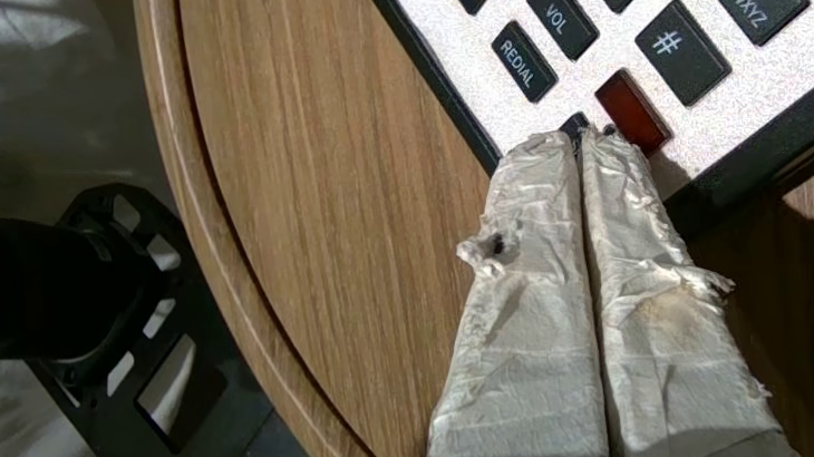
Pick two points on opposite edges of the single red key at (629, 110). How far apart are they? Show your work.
True size: about 1.5 cm
Edges: (609, 80), (657, 150)
Size in the image = sqrt((657 - 609)^2 + (150 - 80)^2) = 85 px
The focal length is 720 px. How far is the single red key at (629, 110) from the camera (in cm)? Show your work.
Distance = focal length * true size / size in the image = 720 * 1.5 / 85 = 12.7 cm
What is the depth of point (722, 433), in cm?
7.2
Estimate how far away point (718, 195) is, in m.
0.118
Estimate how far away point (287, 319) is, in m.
0.253
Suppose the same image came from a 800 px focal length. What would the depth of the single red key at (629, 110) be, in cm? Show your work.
Distance = focal length * true size / size in the image = 800 * 1.5 / 85 = 14.1 cm
